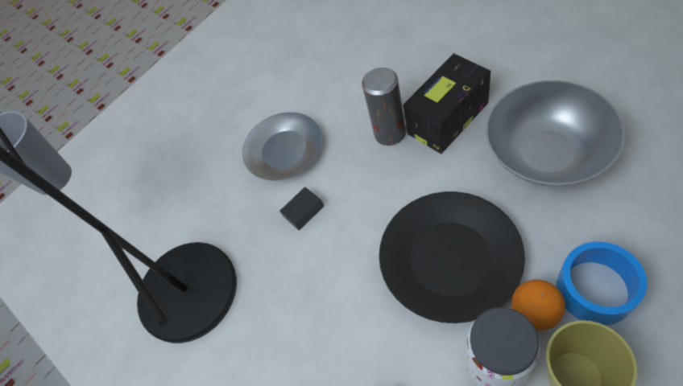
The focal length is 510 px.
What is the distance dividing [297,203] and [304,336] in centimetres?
20.3

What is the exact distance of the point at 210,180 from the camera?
87.2cm

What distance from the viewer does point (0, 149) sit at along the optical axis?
0.450 m

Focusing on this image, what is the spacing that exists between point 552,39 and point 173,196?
70.8 centimetres

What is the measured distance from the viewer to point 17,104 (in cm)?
237.8

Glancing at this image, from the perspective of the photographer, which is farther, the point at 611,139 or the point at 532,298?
the point at 611,139

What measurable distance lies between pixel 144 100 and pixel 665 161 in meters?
0.913

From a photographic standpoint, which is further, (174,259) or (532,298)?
(174,259)

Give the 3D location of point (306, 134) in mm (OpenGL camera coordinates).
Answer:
(-60, 100, -870)

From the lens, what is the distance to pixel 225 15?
109.2cm

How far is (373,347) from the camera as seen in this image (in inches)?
26.51

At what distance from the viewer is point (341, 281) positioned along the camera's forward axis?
0.730 metres

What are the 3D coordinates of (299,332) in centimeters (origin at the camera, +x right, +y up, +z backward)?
(-5.9, -19.5, -70.4)

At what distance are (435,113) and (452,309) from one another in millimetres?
284

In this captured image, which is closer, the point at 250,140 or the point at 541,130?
the point at 541,130

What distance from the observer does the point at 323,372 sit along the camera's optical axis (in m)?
0.670

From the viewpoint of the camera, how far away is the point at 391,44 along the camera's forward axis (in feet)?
3.113
